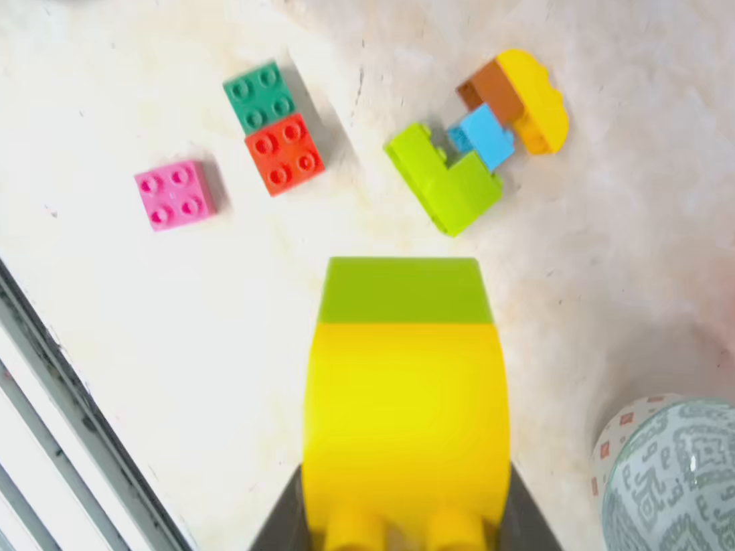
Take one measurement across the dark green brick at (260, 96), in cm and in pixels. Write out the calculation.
Physical size ≈ 3.0 cm
Endpoints: (234, 109), (285, 85)
Size in the image = sqrt((285 - 234)^2 + (109 - 85)^2) = 56 px
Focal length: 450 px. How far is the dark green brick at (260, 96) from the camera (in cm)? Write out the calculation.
Distance from the camera = focal length * physical size / size in the image = 450 * 3.0 / 56 = 24.1 cm
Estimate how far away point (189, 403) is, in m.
0.271
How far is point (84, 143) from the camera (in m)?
0.252
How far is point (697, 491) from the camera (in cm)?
30.4
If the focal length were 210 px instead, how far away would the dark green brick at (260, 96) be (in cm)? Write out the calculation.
Distance from the camera = focal length * physical size / size in the image = 210 * 3.0 / 56 = 11.2 cm
